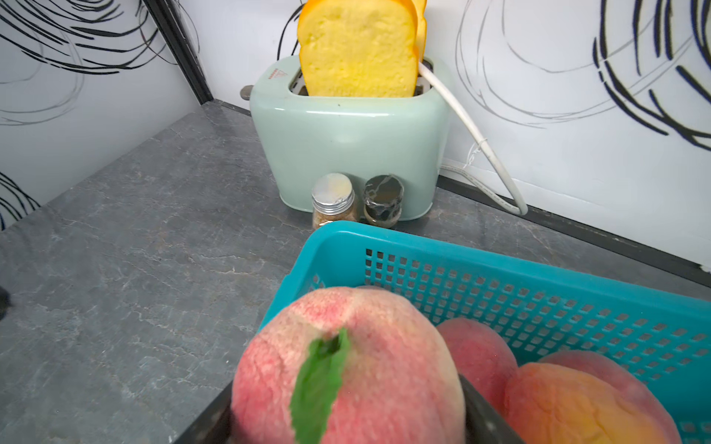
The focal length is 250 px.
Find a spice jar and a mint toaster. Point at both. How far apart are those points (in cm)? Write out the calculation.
Spice jar: at (331, 193), depth ~ 24.1 cm
Mint toaster: at (364, 137), depth ~ 25.0 cm
Offset in the image plane ~ 6.2 cm
Depth offset = 25.0 - 24.1 = 0.9 cm
Straight-line distance = sqrt(offset in the image plane**2 + depth offset**2) = sqrt(6.2**2 + 0.9**2) = 6.3 cm
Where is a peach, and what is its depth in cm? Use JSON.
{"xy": [401, 398], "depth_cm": 6.3}
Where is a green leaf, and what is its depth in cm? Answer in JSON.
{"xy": [319, 381], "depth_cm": 6.7}
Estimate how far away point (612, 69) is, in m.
0.257
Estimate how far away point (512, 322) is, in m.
0.221
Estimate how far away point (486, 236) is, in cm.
32.9
